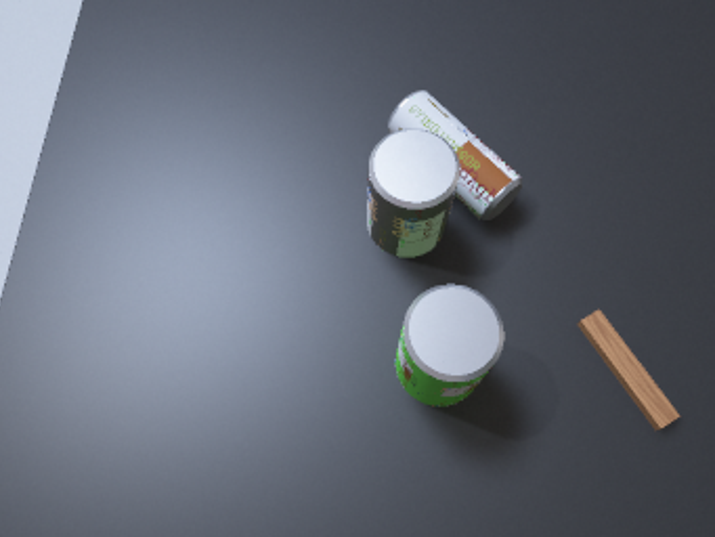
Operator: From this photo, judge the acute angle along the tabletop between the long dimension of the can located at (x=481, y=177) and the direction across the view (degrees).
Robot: 48
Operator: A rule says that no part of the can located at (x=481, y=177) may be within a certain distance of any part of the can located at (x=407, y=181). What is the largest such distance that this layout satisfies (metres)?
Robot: 0.009
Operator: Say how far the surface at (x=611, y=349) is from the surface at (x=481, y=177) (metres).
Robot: 0.188
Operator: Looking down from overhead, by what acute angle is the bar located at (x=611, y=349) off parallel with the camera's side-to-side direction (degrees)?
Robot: 59
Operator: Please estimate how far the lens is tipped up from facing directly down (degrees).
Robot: 21
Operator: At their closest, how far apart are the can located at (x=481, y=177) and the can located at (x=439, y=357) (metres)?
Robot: 0.101
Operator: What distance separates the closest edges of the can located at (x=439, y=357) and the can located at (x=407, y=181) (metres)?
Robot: 0.065
